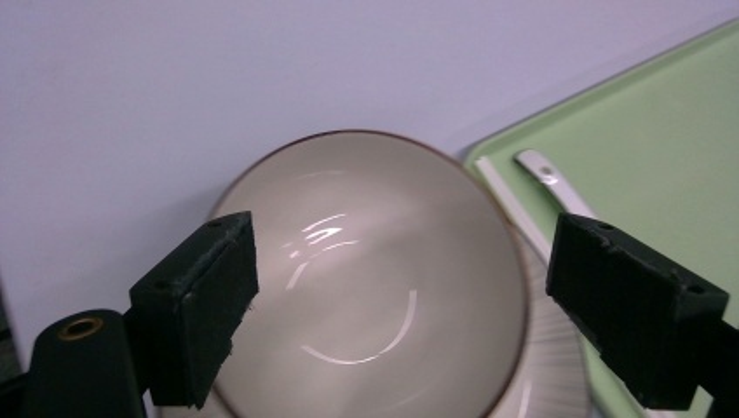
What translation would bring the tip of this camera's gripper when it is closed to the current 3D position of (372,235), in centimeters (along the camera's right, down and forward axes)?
(-0.8, 0.5, 6.1)

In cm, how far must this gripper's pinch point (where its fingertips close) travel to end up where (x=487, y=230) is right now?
5.1

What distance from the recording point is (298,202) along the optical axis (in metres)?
0.156

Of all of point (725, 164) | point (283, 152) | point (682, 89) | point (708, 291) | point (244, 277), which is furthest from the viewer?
point (682, 89)

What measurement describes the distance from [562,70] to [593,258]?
25.4cm

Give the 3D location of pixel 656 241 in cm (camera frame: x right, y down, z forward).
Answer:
(18.0, 2.0, 23.6)

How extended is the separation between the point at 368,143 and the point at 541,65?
20.5 centimetres

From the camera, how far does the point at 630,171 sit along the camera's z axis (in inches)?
10.00

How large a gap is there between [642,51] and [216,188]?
0.345 meters

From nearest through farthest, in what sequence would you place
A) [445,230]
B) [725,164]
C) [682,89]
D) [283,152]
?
1. [283,152]
2. [445,230]
3. [725,164]
4. [682,89]

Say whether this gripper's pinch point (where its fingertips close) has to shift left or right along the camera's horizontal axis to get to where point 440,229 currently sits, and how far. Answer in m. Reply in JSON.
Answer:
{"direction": "right", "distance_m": 0.021}

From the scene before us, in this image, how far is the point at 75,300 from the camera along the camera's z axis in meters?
0.179

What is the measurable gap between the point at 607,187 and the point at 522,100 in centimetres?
8.2

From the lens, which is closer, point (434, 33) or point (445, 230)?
point (445, 230)

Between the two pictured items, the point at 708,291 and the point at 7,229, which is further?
the point at 7,229

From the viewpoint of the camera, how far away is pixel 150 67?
0.237 meters

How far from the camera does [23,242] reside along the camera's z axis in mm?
186

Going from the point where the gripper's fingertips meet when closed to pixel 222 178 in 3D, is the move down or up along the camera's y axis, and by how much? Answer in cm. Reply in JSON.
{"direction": "up", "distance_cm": 2.5}

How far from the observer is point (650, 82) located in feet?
0.952

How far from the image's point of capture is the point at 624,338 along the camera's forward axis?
0.244 ft

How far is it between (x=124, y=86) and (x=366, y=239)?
18.1 cm

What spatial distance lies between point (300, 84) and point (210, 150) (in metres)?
0.073

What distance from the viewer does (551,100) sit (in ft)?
0.894

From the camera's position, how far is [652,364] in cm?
6.8

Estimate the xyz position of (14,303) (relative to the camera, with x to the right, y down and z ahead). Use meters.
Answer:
(-0.165, 0.044, 0.175)

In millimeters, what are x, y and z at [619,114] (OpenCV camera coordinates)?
(181, -69, 273)

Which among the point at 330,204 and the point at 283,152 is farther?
the point at 330,204
